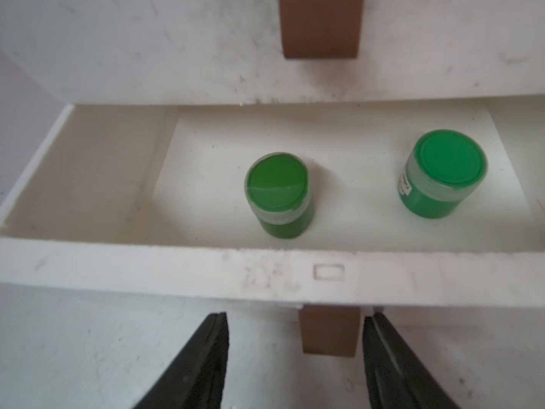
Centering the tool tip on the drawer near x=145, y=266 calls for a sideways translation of 2.0 in left.
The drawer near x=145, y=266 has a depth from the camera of 3.3 in.
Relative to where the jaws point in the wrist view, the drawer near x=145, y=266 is 1.1 in up.
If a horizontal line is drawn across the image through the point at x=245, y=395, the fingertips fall above it.
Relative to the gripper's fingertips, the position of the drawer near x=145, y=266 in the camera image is higher.
